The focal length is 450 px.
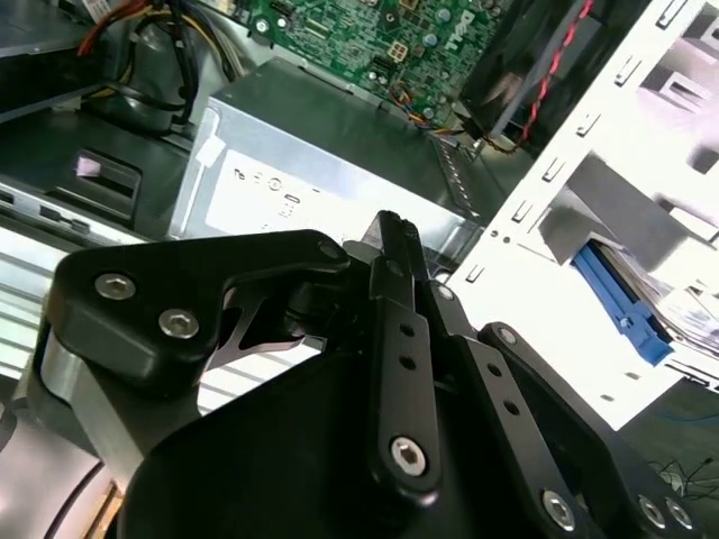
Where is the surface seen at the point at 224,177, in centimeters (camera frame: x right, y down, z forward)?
(-6.4, -4.2, 21.1)

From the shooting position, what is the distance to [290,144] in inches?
7.94

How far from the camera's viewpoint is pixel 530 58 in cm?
19.6

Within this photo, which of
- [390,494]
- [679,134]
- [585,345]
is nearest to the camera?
[390,494]

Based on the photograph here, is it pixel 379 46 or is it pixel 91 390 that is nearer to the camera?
pixel 91 390

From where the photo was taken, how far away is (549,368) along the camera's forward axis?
11.2 cm

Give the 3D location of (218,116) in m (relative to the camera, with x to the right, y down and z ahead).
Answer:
(-0.062, -0.067, 0.196)

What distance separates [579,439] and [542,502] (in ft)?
0.118

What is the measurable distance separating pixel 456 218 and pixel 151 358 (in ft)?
0.571

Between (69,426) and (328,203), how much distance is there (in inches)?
6.00

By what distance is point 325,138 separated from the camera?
0.217 metres

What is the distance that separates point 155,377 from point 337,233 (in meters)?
0.160

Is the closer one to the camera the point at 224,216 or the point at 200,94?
the point at 224,216

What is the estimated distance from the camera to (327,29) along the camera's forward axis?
0.300m

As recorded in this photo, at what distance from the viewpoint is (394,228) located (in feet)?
0.494

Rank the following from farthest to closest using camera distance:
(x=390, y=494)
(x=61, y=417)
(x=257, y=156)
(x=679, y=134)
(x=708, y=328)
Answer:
(x=679, y=134) > (x=708, y=328) > (x=257, y=156) > (x=61, y=417) > (x=390, y=494)

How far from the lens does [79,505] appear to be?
0.399m

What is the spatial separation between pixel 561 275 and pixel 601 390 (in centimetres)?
17.5

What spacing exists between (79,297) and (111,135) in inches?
12.15

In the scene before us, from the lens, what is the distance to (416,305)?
12.3cm

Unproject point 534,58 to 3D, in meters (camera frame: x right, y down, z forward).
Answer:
(0.077, -0.091, 0.192)

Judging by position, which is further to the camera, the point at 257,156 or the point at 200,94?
the point at 200,94

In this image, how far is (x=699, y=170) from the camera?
0.349 meters
